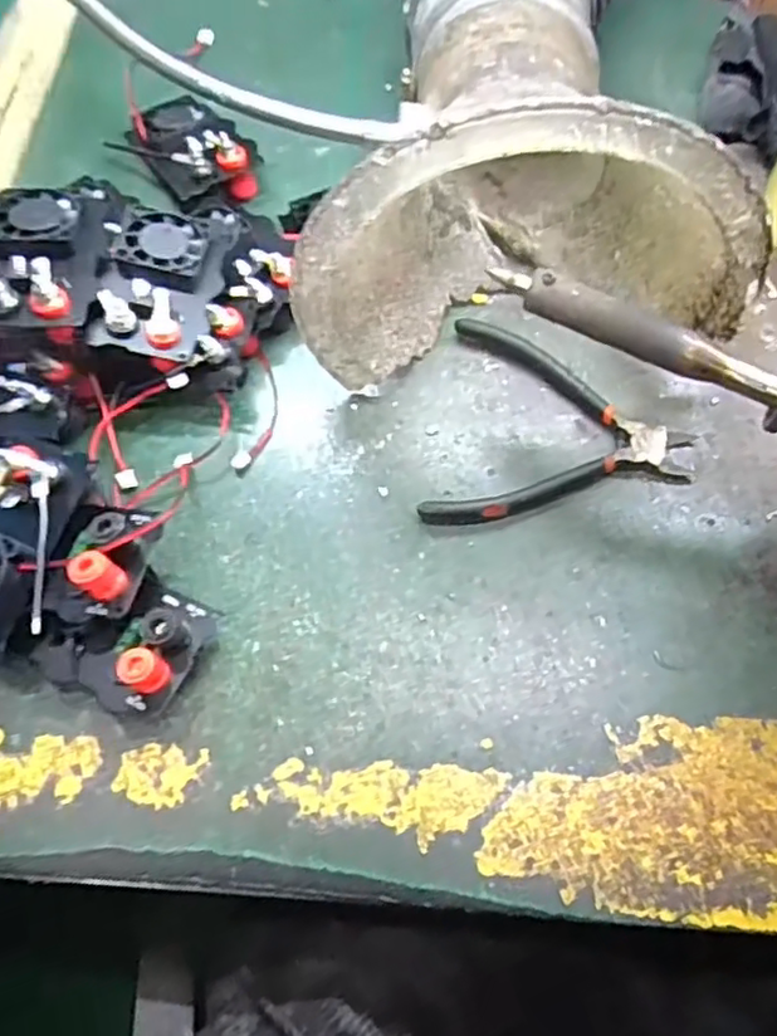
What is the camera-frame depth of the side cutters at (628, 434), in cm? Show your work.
Opposite edges: (418, 514), (692, 438)
Physical size parallel to the image plane ≈ 15.2 cm
Size in pixels = √((692 - 418)² + (514 - 438)²) = 284 px
Focal length ≈ 750 px
Depth = focal length × physical size / size in pixels = 750 × 15.2 / 284 = 40.1 cm
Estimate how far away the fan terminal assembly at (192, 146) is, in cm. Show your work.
Opposite edges: (139, 111), (247, 202)
Physical size parallel to the image plane ≈ 8.4 cm
Size in pixels = √((247 - 139)² + (202 - 111)²) = 141 px
Depth = focal length × physical size / size in pixels = 750 × 8.4 / 141 = 44.7 cm
